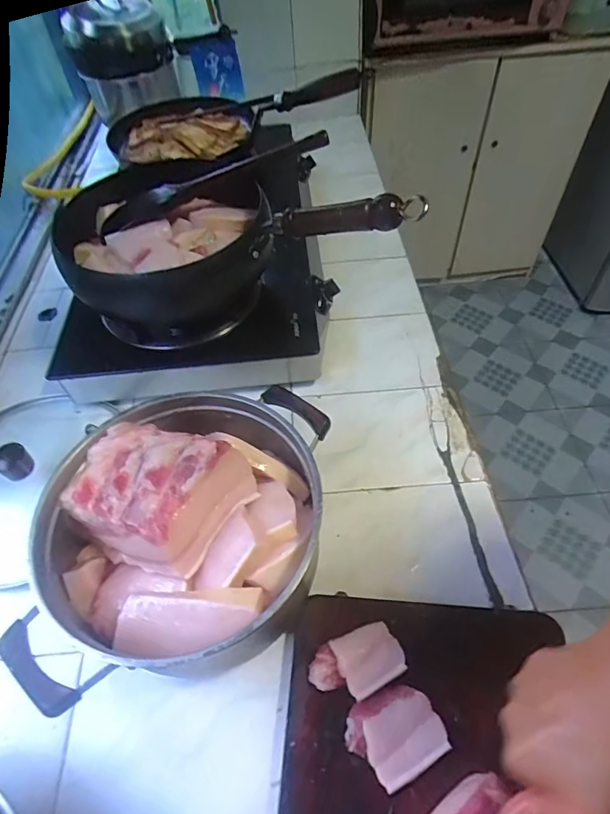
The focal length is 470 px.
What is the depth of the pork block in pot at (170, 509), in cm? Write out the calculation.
Edge pixels: (212, 437), (113, 561)
True size: about 14.8 cm
Size in pixels = sqrt((212 - 113)^2 + (561 - 437)^2) = 159 px
Depth = focal length * true size / size in pixels = 470 * 14.8 / 159 = 43.7 cm
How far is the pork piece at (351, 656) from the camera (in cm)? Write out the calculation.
Edge pixels: (317, 689), (395, 638)
True size: about 8.4 cm
Size in pixels = sqrt((395 - 317)^2 + (689 - 638)^2) = 93 px
Depth = focal length * true size / size in pixels = 470 * 8.4 / 93 = 42.5 cm
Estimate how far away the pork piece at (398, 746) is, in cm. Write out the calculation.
Edge pixels: (356, 703), (413, 780)
True size: about 8.1 cm
Size in pixels = sqrt((413 - 356)^2 + (780 - 703)^2) = 96 px
Depth = focal length * true size / size in pixels = 470 * 8.1 / 96 = 39.7 cm
